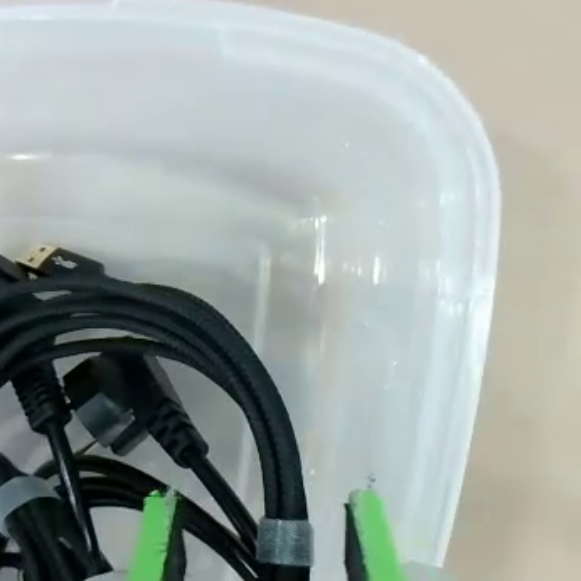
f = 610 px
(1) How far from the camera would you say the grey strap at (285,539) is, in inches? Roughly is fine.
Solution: 6 inches.
